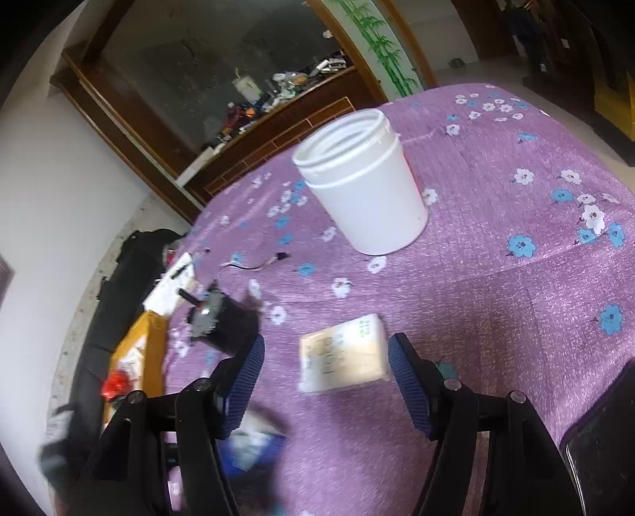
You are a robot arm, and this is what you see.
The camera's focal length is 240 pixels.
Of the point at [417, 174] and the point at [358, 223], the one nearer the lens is the point at [358, 223].
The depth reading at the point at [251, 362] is 98 millimetres.
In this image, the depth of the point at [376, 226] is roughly 191 millimetres.
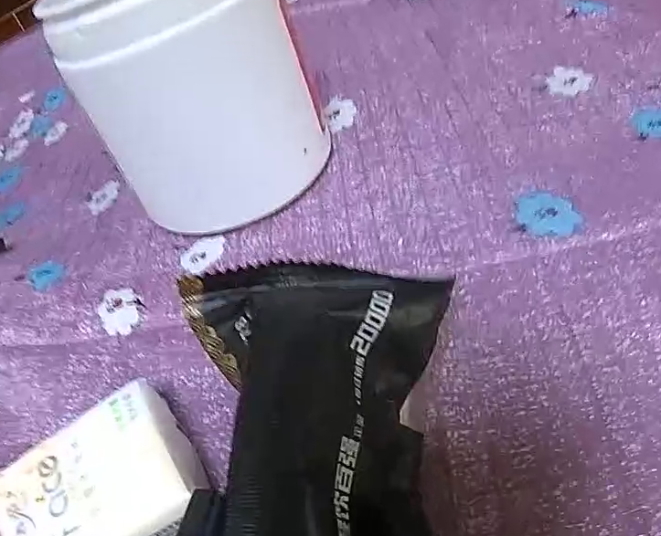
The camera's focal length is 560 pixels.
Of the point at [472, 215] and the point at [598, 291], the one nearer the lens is the point at [598, 291].
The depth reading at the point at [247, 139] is 192 millimetres.
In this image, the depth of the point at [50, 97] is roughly 377 millimetres.
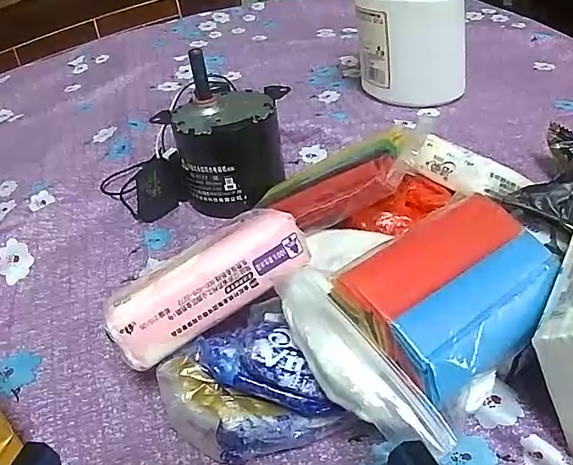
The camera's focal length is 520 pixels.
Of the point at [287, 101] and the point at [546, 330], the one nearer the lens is the point at [546, 330].
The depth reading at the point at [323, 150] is 335 millimetres.
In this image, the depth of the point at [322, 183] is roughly 224 millimetres.
